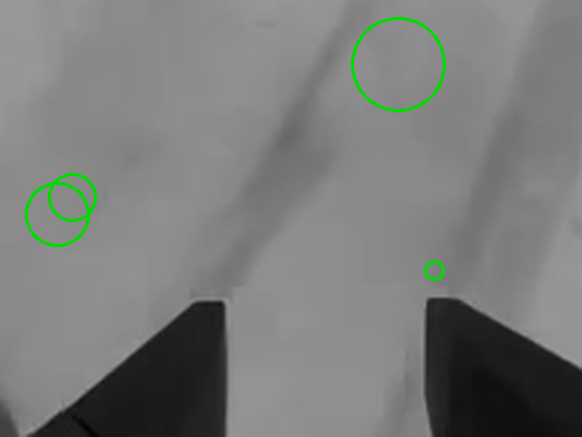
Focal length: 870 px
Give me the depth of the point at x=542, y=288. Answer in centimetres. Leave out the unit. 21.0
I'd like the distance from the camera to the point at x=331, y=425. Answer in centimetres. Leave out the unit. 17.2
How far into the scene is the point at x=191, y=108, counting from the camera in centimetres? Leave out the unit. 18.5
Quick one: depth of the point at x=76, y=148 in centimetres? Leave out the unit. 16.9
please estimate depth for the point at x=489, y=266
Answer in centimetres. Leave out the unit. 20.5
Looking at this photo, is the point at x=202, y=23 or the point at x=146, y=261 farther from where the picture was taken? point at x=202, y=23
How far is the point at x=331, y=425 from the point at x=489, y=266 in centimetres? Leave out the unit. 5.8
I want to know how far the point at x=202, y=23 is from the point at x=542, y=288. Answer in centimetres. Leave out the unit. 10.1
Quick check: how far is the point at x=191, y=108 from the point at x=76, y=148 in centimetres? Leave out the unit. 2.8
